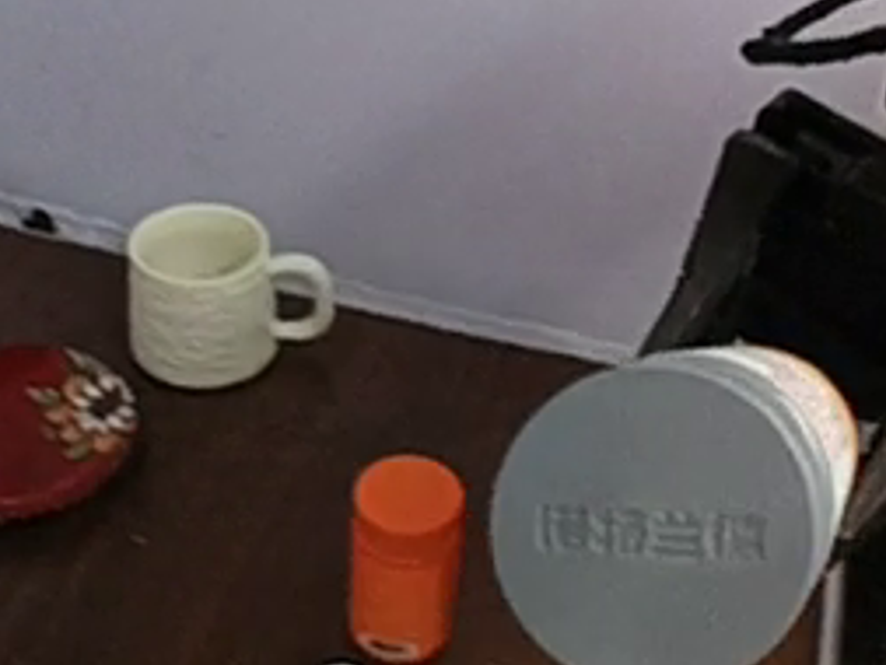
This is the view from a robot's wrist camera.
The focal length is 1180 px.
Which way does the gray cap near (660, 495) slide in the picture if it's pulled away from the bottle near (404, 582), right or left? Right.
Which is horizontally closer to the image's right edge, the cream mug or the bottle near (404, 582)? The bottle.
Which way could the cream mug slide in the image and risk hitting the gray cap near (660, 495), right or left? Right.
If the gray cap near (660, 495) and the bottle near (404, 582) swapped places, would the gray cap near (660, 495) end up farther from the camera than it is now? Yes.
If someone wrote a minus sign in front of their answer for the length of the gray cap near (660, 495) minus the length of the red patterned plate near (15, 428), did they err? No.
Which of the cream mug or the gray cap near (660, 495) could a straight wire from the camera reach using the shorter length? The gray cap.
